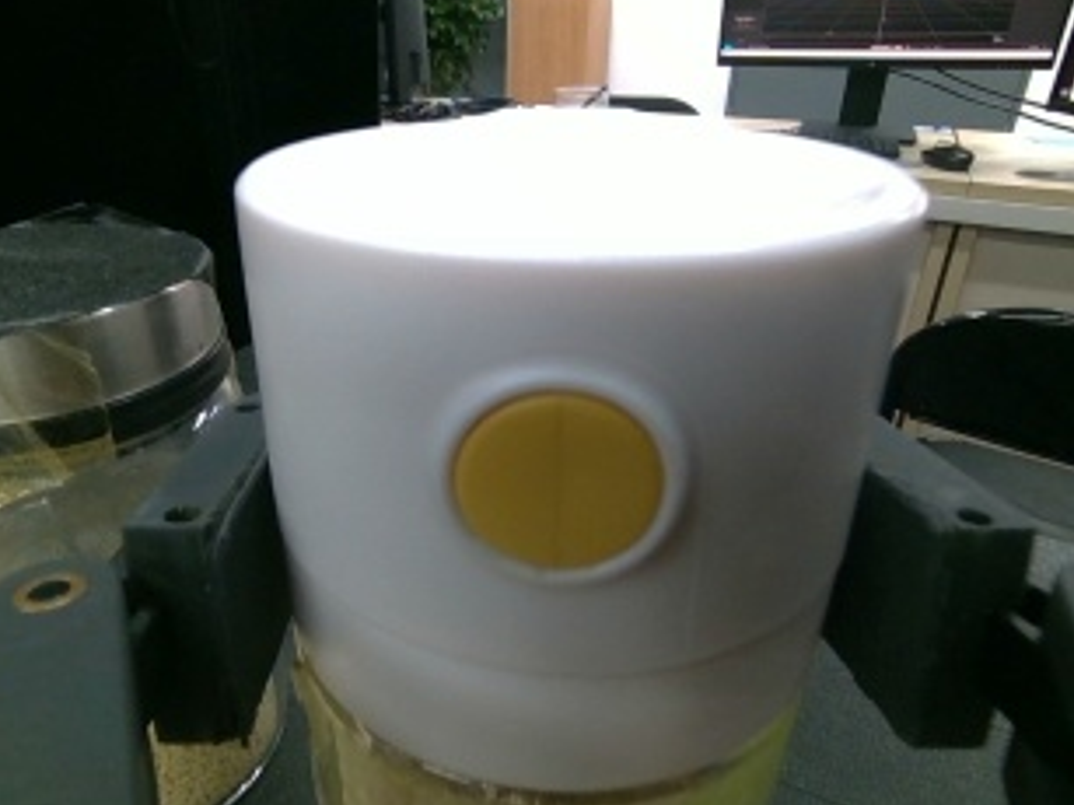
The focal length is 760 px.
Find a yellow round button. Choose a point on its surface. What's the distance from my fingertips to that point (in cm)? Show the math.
Where the fingertips would meet: at (533, 433), depth ≈ 11.2 cm
Yellow round button: at (561, 474), depth ≈ 5.6 cm
Ahead = object depth - fingertip depth = 5.6 - 11.2 = -5.6 cm
Right of the fingertips ≈ -0.2 cm
Down from the fingertips ≈ 0.0 cm
Total distance = √(ahead² + right² + down²) = √((-5.6)² + (-0.2)² + 0.0²) = 5.6 cm
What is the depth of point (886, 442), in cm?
8.3
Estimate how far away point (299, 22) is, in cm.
128.5
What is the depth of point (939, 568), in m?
0.07
